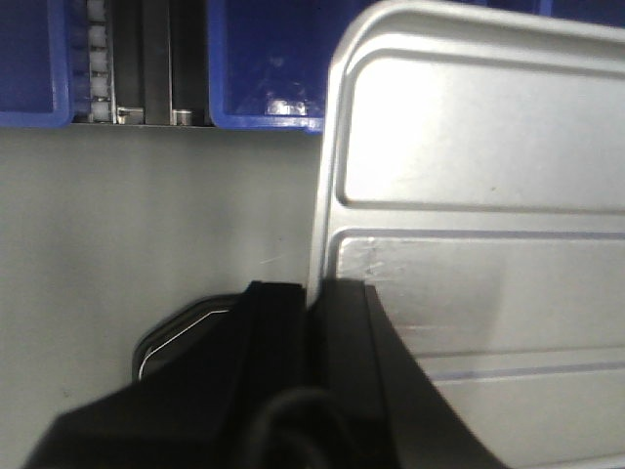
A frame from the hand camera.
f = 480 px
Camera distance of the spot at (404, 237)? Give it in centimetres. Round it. 14
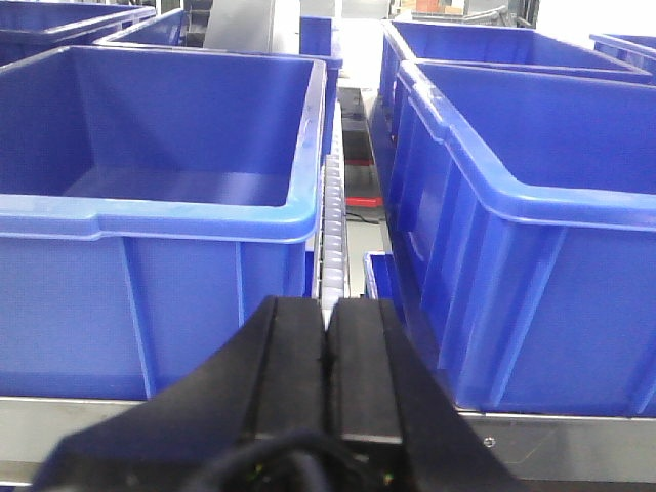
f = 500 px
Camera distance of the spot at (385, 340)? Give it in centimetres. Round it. 10
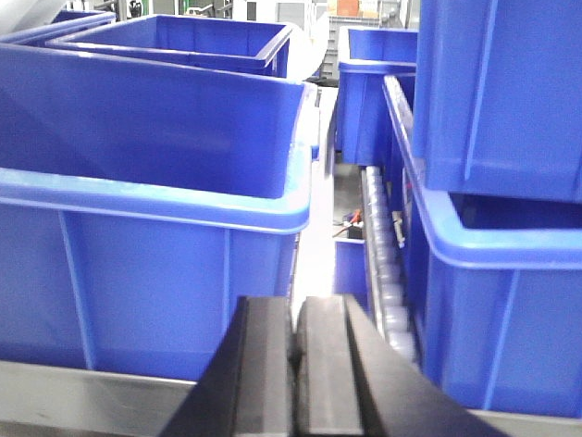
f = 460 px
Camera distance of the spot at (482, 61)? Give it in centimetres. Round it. 29
